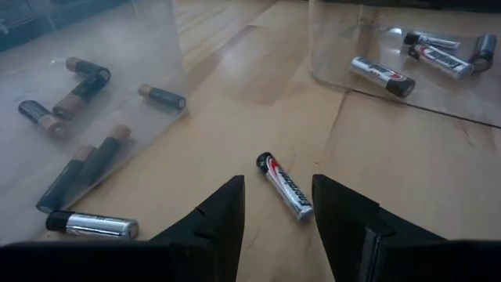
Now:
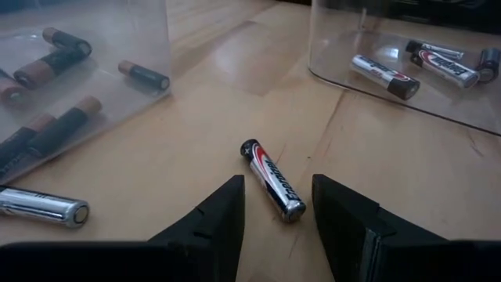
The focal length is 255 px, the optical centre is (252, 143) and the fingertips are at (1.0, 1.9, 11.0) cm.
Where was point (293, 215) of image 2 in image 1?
[306, 219]
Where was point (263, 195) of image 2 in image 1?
[279, 202]
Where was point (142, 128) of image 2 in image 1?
[168, 148]
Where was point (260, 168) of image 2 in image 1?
[274, 178]
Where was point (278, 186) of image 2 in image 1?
[291, 193]
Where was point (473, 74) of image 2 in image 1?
[467, 67]
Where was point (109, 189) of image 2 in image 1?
[151, 207]
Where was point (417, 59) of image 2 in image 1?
[414, 53]
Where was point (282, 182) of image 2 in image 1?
[295, 190]
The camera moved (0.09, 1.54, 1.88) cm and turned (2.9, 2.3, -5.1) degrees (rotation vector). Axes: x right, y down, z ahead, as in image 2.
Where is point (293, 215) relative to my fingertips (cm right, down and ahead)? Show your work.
Same point in image 1: (306, 219)
Lens distortion: small
Corrected for the turn = (306, 219) rotated by (-2.9, -2.3, 5.1) degrees = (289, 237)
Disparity in y = 237 - 215 = 22 px
Pixels from centre = 237 - 143 = 94 px
Depth = (focal length * move down - pixels from centre * move ahead) / disparity = (255 * 1.54 - 94 * 1.88) / 22 = (392.7 - 176.72) / 22 = 215.98 / 22 = 9.8 cm
Right of the camera = (x - centre x) * depth / focal length = (293 - 252) * 9.8 / 255 = 1.6 cm
Down from the camera = (y - centre y) * depth / focal length = (215 - 143) * 9.8 / 255 = 2.8 cm
Offset = (right, down, depth) - fingertips = (1.6, 2.8, 9.8) - (1.0, 1.9, 11.0) = (0.6, 0.9, -1.2) cm
Is that point where the fingertips would close? yes
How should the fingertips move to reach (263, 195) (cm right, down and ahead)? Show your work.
Same point in image 1: (279, 202)
Lens distortion: small
Corrected for the turn = (279, 202) rotated by (-2.9, -2.3, 5.1) degrees = (263, 217)
Disparity in y = 217 - 195 = 22 px
Pixels from centre = 217 - 143 = 74 px
Depth = (focal length * move down - pixels from centre * move ahead) / disparity = (255 * 1.54 - 74 * 1.88) / 22 = (392.7 - 139.12) / 22 = 253.58 / 22 = 11.5 cm
Right of the camera = (x - centre x) * depth / focal length = (263 - 252) * 11.5 / 255 = 0.5 cm
Down from the camera = (y - centre y) * depth / focal length = (195 - 143) * 11.5 / 255 = 2.3 cm
Offset = (right, down, depth) - fingertips = (0.5, 2.3, 11.5) - (1.0, 1.9, 11.0) = (-0.5, 0.4, 0.5) cm
Is that point where the fingertips would close? yes
